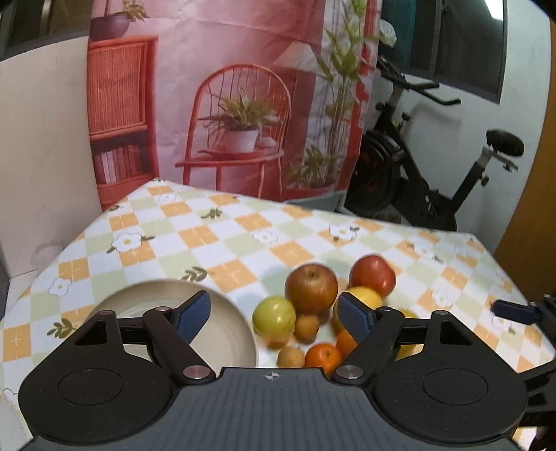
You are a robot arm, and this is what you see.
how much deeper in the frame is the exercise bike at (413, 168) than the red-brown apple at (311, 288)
89cm.
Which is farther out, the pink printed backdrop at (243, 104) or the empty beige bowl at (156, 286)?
The pink printed backdrop.
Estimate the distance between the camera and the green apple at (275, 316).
26cm.
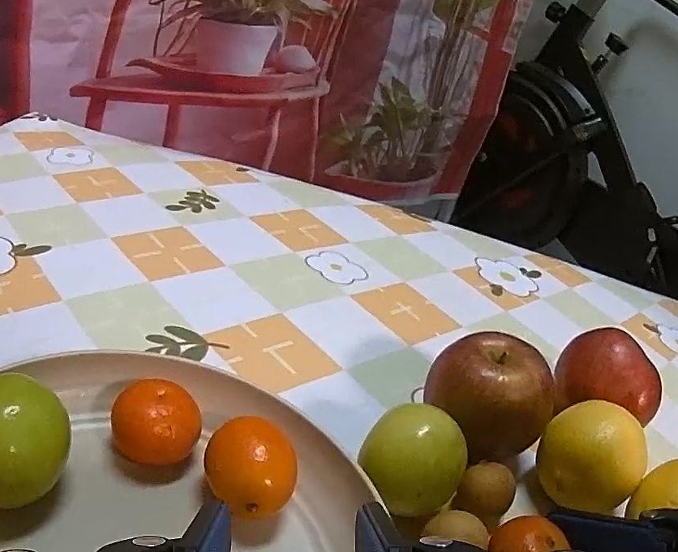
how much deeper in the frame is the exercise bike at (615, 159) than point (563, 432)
100cm.
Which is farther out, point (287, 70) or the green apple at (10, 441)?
Point (287, 70).
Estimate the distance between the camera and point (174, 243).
39cm.
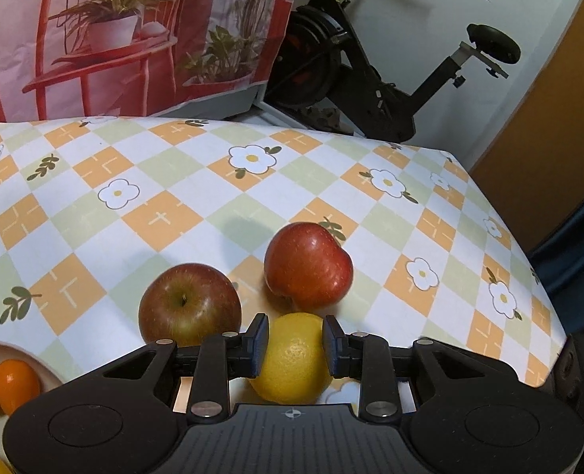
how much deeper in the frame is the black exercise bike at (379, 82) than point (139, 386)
84cm.
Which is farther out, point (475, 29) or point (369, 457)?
Point (475, 29).
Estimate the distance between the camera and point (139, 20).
53cm.
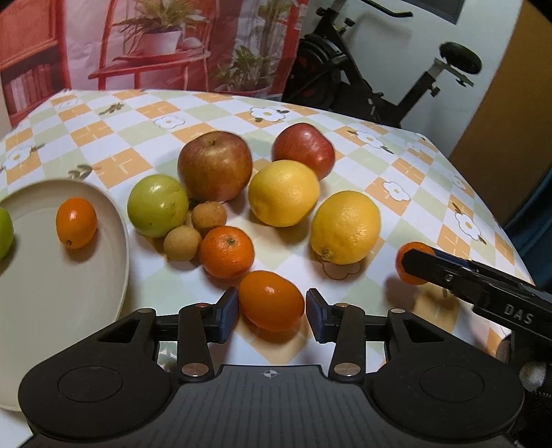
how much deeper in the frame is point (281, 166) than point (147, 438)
17cm.
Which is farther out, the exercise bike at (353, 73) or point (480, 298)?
The exercise bike at (353, 73).
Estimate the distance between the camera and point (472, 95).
87cm.
